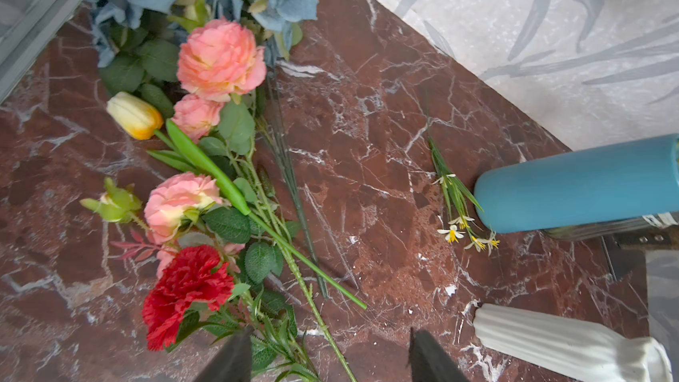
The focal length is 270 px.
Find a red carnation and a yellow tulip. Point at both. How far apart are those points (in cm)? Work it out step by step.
Red carnation: at (184, 287), depth ≈ 19.1 cm
Yellow tulip: at (134, 114), depth ≈ 25.1 cm
Difference across the image ≈ 15.5 cm
Depth difference = 25.1 - 19.1 = 6.0 cm
Straight-line distance = √(difference across the image² + depth difference²) = √(15.5² + 6.0²) = 16.6 cm
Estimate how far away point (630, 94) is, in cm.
47.7
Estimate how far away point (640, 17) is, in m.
0.381
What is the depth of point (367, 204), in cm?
37.1
